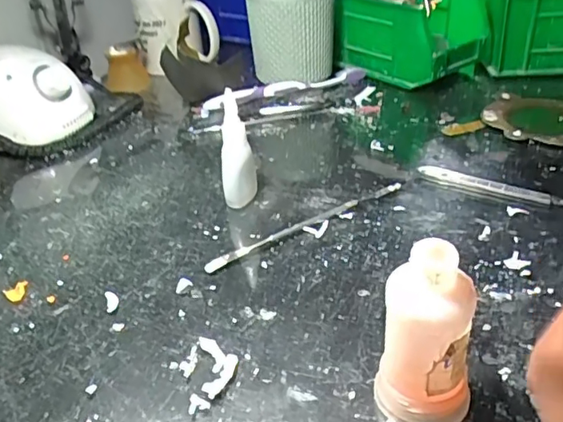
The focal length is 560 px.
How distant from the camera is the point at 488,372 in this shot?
0.283 metres

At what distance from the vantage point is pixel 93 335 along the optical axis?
32.6cm

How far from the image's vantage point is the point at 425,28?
1.899ft

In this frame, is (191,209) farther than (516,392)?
Yes

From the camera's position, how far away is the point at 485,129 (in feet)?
1.643

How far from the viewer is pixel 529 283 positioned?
33.3 cm

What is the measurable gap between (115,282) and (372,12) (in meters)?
0.394

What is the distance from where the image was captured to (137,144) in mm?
533

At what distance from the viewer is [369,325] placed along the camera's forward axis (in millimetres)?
316

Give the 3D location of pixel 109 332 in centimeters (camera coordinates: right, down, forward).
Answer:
(-10.1, 7.1, 32.7)

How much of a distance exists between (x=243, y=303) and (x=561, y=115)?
1.166 ft

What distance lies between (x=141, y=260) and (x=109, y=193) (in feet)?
0.348

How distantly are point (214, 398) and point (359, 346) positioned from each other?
0.082m

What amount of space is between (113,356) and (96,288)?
64 mm

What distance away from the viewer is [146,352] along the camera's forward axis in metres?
0.312

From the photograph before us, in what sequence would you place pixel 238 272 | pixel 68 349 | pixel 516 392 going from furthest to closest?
pixel 238 272 > pixel 68 349 > pixel 516 392

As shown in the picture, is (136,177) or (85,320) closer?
(85,320)

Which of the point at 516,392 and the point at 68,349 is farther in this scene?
the point at 68,349

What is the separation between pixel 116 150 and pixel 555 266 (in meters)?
0.384

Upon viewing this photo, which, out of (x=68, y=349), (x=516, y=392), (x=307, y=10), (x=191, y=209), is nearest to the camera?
(x=516, y=392)

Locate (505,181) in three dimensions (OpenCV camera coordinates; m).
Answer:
(0.172, -0.023, 0.430)

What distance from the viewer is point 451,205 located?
40.6cm

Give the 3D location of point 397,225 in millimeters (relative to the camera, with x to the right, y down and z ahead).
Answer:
(81, 10, 393)
